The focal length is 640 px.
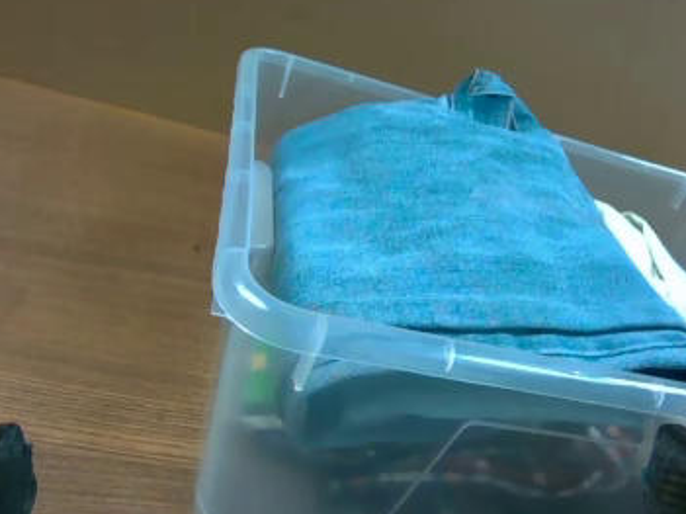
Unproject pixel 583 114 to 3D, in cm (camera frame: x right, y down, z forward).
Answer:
(23.4, -13.9, 60.9)

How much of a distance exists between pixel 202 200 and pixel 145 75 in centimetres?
15.3

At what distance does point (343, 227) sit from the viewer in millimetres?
285

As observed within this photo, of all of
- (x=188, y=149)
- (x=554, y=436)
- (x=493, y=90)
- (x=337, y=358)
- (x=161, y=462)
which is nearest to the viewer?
(x=337, y=358)

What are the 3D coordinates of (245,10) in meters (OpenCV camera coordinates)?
(-0.083, -0.210, 0.532)

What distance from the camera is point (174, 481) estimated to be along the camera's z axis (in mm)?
285

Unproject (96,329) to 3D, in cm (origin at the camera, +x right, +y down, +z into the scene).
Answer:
(-13.3, 3.9, 34.6)

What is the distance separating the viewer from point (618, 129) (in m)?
0.621

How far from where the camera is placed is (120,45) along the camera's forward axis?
21.43 inches

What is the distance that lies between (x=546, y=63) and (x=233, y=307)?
0.485 metres

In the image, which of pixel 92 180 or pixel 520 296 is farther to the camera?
pixel 92 180

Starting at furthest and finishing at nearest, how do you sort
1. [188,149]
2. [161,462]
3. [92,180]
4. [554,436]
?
[188,149]
[92,180]
[161,462]
[554,436]

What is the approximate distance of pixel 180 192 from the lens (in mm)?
490

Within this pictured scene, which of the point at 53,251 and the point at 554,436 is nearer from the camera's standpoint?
the point at 554,436

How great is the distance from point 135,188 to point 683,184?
415 mm

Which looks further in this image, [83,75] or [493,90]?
[83,75]

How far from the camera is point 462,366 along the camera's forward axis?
20.0 centimetres

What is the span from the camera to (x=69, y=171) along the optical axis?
46.6 centimetres

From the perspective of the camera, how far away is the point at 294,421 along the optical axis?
221 millimetres

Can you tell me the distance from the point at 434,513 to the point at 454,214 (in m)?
0.129

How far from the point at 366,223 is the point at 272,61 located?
16.6cm

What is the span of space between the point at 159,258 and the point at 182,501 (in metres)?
0.179

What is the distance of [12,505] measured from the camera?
0.303 ft
